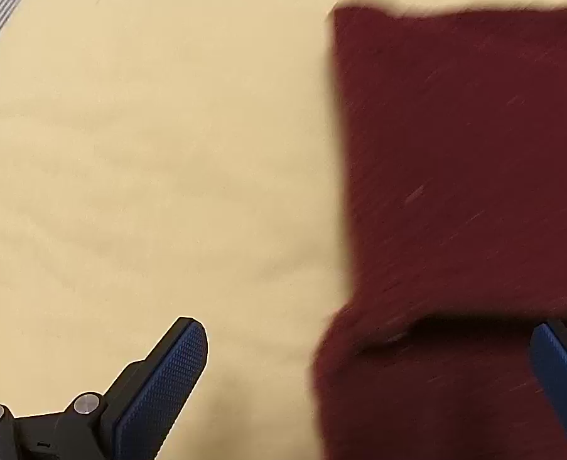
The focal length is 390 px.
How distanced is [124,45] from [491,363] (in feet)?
1.117

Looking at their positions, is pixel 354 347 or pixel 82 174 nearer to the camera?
pixel 354 347

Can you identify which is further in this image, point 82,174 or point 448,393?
point 82,174

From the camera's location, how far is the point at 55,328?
8.41 inches

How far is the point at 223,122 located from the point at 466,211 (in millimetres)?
151

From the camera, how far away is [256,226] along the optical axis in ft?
0.673

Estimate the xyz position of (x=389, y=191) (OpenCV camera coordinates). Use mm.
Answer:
(52, -19, 184)

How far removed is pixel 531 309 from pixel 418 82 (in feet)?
0.453

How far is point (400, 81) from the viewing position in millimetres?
198

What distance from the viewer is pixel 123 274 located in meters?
0.213

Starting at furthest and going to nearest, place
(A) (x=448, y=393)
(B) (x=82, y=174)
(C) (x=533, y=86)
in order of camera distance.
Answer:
(B) (x=82, y=174), (C) (x=533, y=86), (A) (x=448, y=393)

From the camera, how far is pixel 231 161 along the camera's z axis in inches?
8.66

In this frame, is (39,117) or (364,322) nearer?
(364,322)

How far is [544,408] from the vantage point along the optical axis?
0.142 meters

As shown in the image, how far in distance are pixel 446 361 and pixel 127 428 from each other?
0.140 meters

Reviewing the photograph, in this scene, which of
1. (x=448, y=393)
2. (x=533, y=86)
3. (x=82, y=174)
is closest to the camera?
(x=448, y=393)

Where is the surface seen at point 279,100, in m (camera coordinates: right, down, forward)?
(-0.005, -0.078, 0.228)

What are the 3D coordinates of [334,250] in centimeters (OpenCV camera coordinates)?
(2.6, 1.1, 19.4)

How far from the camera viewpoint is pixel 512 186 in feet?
0.571

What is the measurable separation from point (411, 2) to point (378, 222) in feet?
0.584

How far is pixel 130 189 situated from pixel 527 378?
24.6 centimetres

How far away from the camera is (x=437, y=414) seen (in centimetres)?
15.3

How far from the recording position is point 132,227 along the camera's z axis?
0.221 meters
